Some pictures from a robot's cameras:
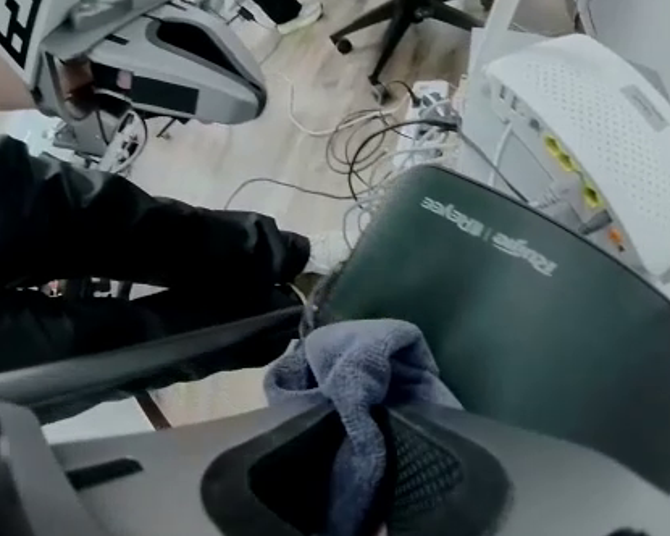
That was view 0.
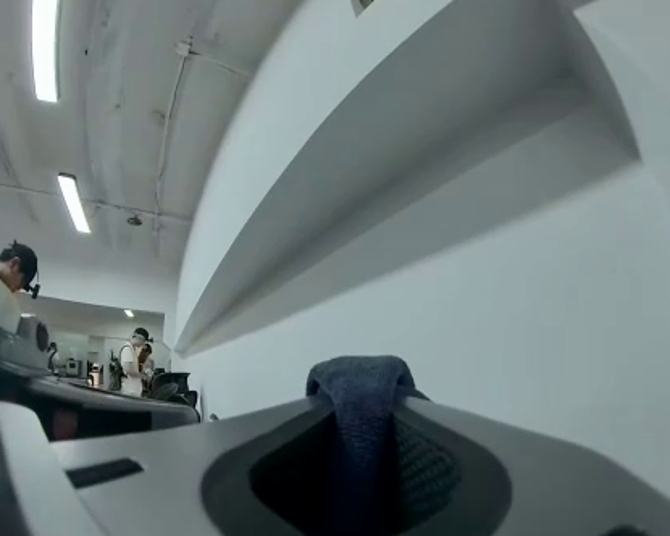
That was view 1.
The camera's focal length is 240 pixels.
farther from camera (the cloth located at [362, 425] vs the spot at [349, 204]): the spot at [349, 204]
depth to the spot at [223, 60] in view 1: 130.5 cm
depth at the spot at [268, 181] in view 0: 84.8 cm
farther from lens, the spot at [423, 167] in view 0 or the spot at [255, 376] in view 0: the spot at [255, 376] in view 0
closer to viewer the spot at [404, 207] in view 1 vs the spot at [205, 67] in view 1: the spot at [404, 207] in view 1
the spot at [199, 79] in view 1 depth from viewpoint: 141.1 cm
